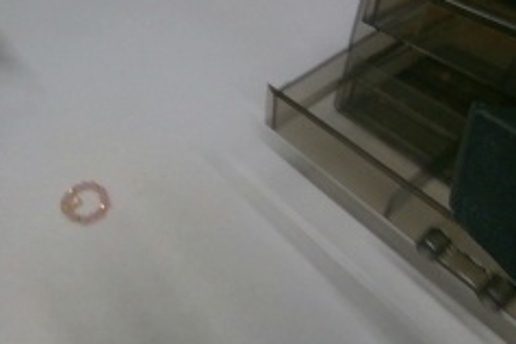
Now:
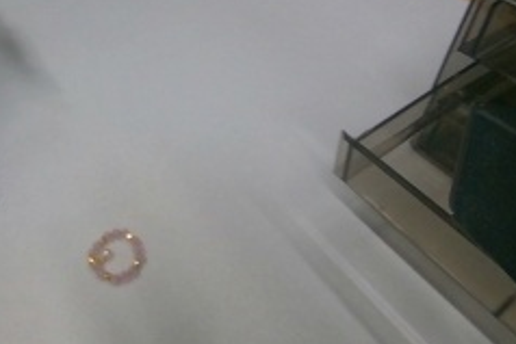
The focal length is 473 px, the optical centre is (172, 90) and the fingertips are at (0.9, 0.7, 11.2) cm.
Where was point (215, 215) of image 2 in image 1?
[169, 167]
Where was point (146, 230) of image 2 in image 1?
[110, 181]
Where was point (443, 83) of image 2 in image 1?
[352, 47]
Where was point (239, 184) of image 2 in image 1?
[189, 142]
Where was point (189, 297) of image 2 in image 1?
[148, 230]
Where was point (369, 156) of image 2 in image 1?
[295, 107]
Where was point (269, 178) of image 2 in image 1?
[214, 137]
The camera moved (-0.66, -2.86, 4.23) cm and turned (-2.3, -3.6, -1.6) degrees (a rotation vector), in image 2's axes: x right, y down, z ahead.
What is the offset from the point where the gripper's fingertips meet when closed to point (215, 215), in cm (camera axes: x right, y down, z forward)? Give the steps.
Same point in image 1: (169, 167)
Lens distortion: small
Without the rotation = (169, 167) rotated by (2.3, 3.6, 1.6) degrees = (197, 148)
Parallax in y = 148 - 215 = -67 px
Pixels from centre = 148 - 90 = 58 px
Depth = (focal length * move down - pixels from centre * move ahead) / parallax = (473 * (-2.86) - 58 * 4.23) / (-67) = (-1352.78 - 245.34) / (-67) = -1598.12 / (-67) = 23.9 cm
Right of the camera = (x - centre x) * depth / focal length = (215 - 172) * 23.9 / 473 = 2.2 cm
Down from the camera = (y - centre y) * depth / focal length = (215 - 90) * 23.9 / 473 = 6.3 cm
Offset = (right, down, depth) - fingertips = (2.2, 6.3, 23.9) - (0.9, 0.7, 11.2) = (1.3, 5.6, 12.7) cm
Between the fingers? no
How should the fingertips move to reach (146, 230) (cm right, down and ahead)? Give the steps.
Same point in image 1: (110, 181)
Lens distortion: small
Without the rotation = (110, 181) rotated by (2.3, 3.6, 1.6) degrees = (138, 160)
Parallax in y = 160 - 230 = -70 px
Pixels from centre = 160 - 90 = 70 px
Depth = (focal length * move down - pixels from centre * move ahead) / parallax = (473 * (-2.86) - 70 * 4.23) / (-70) = (-1352.78 - 296.1) / (-70) = -1648.88 / (-70) = 23.6 cm
Right of the camera = (x - centre x) * depth / focal length = (146 - 172) * 23.6 / 473 = -1.3 cm
Down from the camera = (y - centre y) * depth / focal length = (230 - 90) * 23.6 / 473 = 7.0 cm
Offset = (right, down, depth) - fingertips = (-1.3, 7.0, 23.6) - (0.9, 0.7, 11.2) = (-2.2, 6.3, 12.4) cm
Between the fingers? no
